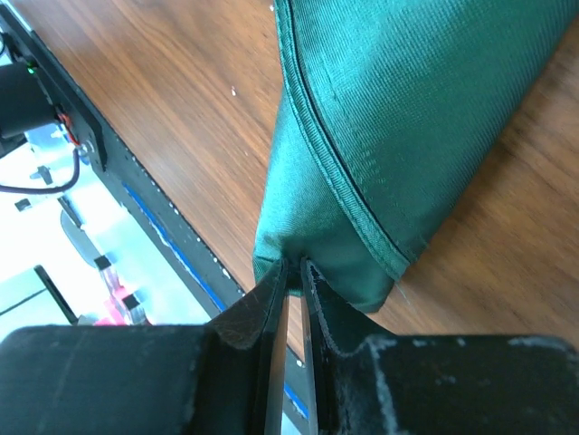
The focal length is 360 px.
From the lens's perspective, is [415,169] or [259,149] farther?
[259,149]

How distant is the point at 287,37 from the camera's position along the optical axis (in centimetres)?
9.5

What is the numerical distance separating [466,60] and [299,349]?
224 mm

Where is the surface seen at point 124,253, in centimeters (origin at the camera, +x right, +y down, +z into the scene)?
(-27.6, 4.8, 56.8)

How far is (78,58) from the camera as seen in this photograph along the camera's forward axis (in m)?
0.293

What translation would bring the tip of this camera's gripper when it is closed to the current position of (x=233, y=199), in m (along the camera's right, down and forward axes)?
(-0.037, -0.032, 0.066)

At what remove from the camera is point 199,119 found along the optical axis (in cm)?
19.7

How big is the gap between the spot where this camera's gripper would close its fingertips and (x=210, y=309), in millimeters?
237

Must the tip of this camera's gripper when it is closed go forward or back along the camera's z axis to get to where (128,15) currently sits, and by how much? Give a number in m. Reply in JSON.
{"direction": "forward", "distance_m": 0.048}

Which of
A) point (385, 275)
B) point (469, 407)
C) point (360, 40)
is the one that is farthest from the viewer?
point (385, 275)

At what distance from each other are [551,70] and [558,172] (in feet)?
0.078

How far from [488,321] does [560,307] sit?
0.025 m

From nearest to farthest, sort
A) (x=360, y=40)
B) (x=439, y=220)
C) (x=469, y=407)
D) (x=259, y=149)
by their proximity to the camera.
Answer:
(x=469, y=407) → (x=360, y=40) → (x=439, y=220) → (x=259, y=149)

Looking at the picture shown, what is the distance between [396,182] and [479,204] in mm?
26

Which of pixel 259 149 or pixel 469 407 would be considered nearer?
pixel 469 407

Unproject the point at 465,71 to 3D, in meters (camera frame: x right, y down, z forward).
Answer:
(0.036, -0.033, 0.076)

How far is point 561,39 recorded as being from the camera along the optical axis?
0.235ft

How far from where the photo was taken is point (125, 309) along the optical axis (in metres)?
0.747

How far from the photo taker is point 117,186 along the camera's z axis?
1.270 feet

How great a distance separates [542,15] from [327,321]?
2.98 inches

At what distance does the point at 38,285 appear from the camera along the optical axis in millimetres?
2451

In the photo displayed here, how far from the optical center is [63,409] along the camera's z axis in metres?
0.030

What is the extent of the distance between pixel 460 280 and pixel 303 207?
5.9cm

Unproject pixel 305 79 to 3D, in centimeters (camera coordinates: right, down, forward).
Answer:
(0.2, -3.9, 9.7)

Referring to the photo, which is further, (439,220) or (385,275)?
(385,275)

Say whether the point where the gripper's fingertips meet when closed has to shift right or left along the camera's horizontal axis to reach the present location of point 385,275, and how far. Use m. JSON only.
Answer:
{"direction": "right", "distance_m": 0.035}

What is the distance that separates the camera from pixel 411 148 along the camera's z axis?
92mm
